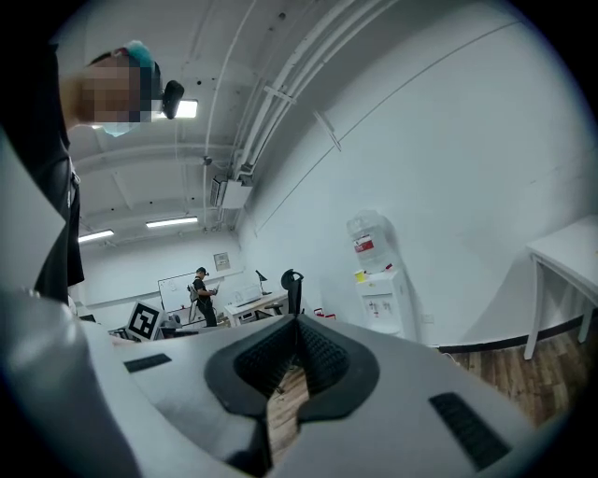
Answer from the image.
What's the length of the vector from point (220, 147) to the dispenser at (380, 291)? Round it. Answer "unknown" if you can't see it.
Measured point to point, point (220, 147) and the dispenser at (380, 291) are 3.0 m apart.
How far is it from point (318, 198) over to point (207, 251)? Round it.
The real-world distance between point (318, 198) and point (207, 251) is approximately 3.9 m.
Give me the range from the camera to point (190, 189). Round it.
The camera is separated from point (190, 189) by 2.7 m.
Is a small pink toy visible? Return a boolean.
false
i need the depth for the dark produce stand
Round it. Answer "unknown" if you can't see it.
unknown
